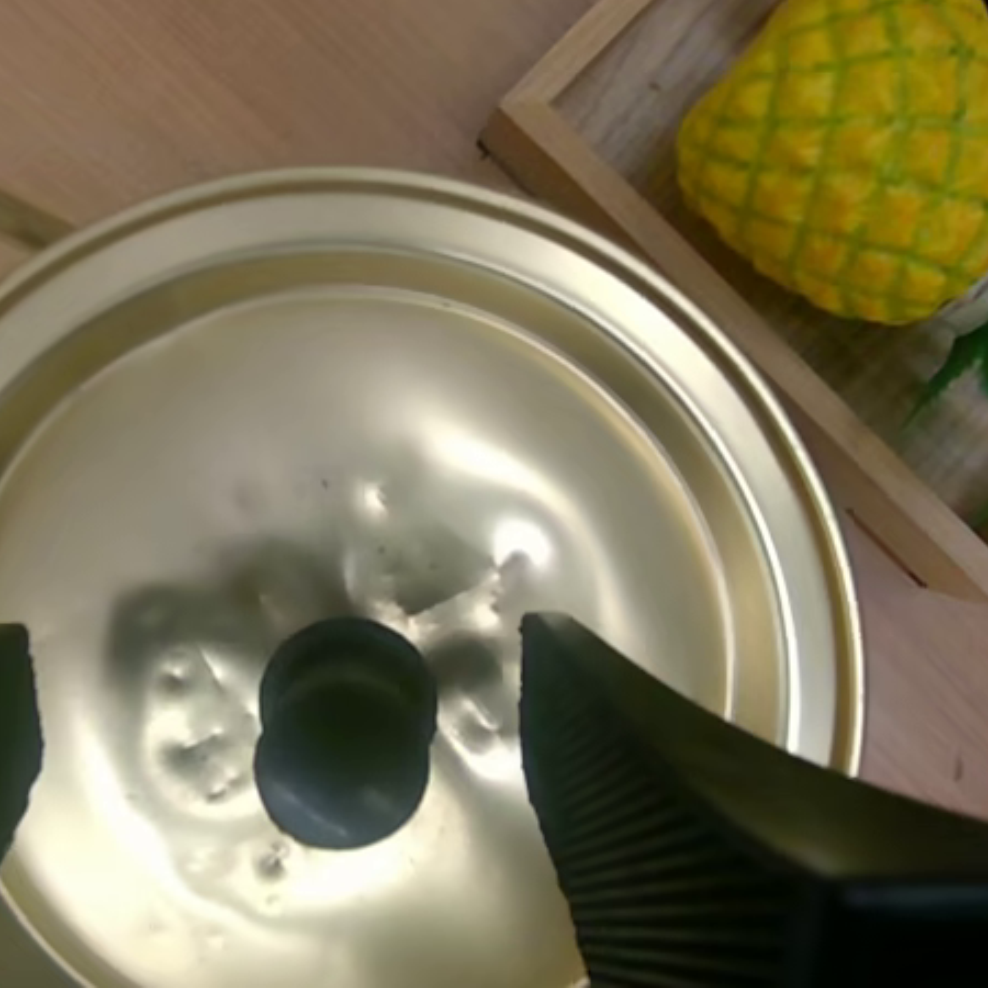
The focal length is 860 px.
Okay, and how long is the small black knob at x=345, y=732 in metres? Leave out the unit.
0.034

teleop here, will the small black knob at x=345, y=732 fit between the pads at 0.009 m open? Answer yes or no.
no

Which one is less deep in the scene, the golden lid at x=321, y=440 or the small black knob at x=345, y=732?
small black knob

